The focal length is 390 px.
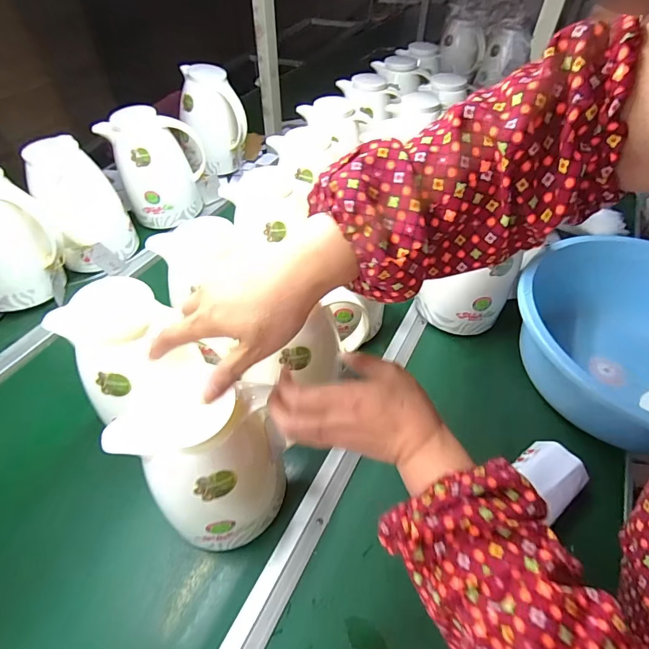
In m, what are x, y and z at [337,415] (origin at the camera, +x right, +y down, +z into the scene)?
(0.011, 0.074, 0.324)

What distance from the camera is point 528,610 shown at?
222 mm

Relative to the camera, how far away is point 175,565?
1.498 ft

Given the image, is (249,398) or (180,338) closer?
(180,338)

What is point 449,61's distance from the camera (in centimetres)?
147.8

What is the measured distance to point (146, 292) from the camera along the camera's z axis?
443 millimetres

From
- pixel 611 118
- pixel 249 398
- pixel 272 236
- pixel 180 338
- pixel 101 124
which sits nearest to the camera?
pixel 611 118

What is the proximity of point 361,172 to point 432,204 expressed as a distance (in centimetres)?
5.2

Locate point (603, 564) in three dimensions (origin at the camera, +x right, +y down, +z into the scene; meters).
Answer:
(0.315, 0.271, 0.445)

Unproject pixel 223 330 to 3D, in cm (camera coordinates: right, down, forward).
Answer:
(-7.6, 0.4, 29.8)

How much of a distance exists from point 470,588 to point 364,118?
0.87 m

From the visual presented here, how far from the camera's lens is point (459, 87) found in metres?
0.96

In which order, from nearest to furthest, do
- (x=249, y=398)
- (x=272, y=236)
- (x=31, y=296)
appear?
(x=249, y=398) < (x=272, y=236) < (x=31, y=296)

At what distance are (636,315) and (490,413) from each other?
1.253 ft

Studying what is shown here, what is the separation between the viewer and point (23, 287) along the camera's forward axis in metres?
0.68

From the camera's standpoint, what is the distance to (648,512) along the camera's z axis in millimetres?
279

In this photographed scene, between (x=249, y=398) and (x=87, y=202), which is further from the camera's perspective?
(x=87, y=202)

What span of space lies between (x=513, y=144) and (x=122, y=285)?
0.40 m

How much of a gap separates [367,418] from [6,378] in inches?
22.46

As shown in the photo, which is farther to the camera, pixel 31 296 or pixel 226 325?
pixel 31 296

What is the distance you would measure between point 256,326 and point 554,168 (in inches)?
8.98

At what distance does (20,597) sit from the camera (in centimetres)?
44.6

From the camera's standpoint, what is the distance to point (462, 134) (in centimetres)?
25.8
